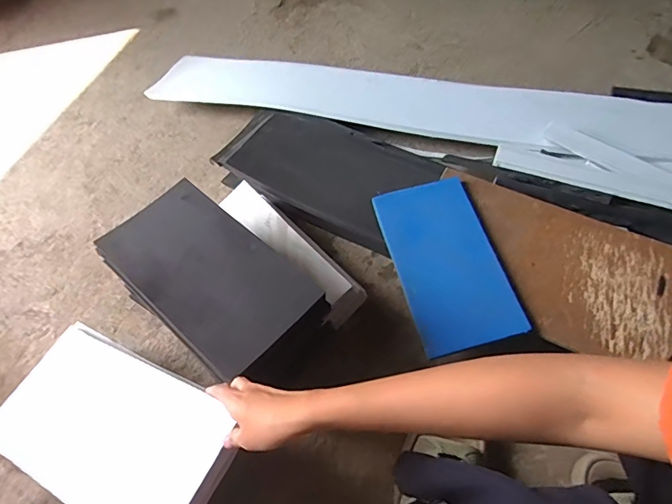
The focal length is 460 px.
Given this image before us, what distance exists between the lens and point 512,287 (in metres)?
0.685

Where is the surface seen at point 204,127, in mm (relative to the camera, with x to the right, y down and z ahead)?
(-278, -263, 983)

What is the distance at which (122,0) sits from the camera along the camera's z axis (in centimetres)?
126.5

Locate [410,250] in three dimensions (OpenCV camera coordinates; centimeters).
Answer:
(11.5, -0.2, 71.6)

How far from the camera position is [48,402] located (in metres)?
0.557

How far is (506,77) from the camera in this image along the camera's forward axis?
1170 millimetres

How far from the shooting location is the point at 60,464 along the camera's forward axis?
1.626 ft

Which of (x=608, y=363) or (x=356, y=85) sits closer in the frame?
(x=608, y=363)

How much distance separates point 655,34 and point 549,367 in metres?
1.193

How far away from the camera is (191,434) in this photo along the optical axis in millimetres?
485

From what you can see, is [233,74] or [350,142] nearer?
[350,142]

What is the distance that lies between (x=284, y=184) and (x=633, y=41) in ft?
3.066

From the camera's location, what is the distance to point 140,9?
1.212 meters

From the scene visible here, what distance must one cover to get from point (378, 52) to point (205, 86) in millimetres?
410

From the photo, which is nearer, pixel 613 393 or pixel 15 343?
pixel 613 393

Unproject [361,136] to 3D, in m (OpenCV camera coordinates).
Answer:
(0.048, -0.219, 0.881)

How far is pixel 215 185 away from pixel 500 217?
0.528 metres

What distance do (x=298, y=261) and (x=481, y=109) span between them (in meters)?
0.572

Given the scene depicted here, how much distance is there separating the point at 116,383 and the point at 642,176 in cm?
85.2

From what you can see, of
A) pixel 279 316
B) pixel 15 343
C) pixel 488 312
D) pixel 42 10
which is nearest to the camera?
pixel 279 316

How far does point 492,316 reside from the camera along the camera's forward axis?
0.668 metres

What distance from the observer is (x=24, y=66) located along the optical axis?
46.71 inches

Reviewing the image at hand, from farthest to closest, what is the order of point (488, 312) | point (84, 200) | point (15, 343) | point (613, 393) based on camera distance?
point (84, 200) > point (15, 343) > point (488, 312) > point (613, 393)
